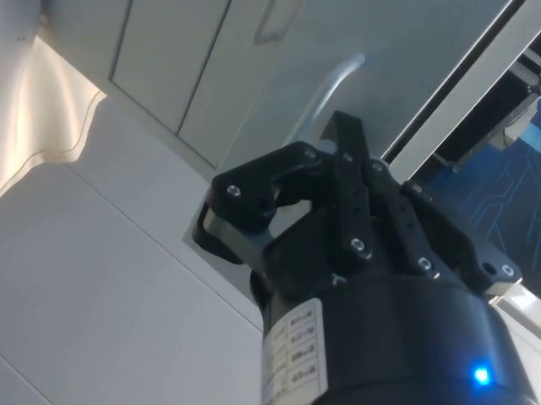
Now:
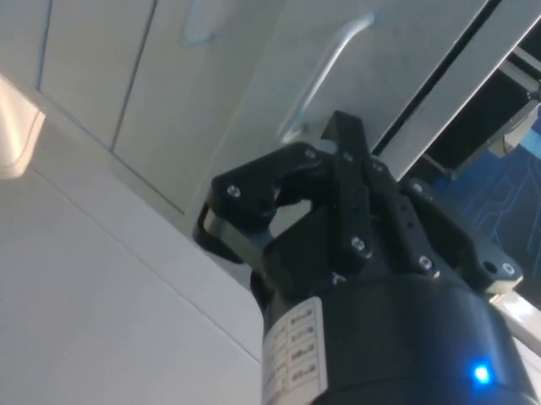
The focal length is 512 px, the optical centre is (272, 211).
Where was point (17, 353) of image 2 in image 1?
[46, 332]
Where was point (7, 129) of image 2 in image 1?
[67, 117]
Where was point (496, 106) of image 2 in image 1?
[497, 100]
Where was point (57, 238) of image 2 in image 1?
[81, 224]
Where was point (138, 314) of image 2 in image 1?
[159, 296]
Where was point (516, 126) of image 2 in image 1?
[516, 119]
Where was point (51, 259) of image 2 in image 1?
[77, 244]
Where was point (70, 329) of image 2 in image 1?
[96, 310]
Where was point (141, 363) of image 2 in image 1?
[163, 342]
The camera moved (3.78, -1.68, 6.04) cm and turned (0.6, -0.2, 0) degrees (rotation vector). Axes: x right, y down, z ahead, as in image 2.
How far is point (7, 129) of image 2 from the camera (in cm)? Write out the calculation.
In image 1: (67, 117)
Lens distortion: small
With the camera's turn undone = (67, 117) rotated by (-0.6, 0.2, 0) degrees = (69, 123)
Disparity in x = 69 - 7 = 62 px
Pixels from centre = 69 - 272 = -203 px
Depth = (focal length · move right - pixels from centre · move ahead) / disparity = (512 · 3.78 - (-203) · 6.04) / 62 = (1935.36 - (-1226.12)) / 62 = 3161.48 / 62 = 51.0 cm
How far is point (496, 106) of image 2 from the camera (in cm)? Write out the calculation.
In image 1: (497, 100)
Lens distortion: small
With the camera's turn undone = (497, 100) rotated by (-0.6, 0.2, 0) degrees = (499, 105)
Disparity in x = 499 - 496 = 3 px, too small to triangulate
Estimated depth ≈ 218.9 cm
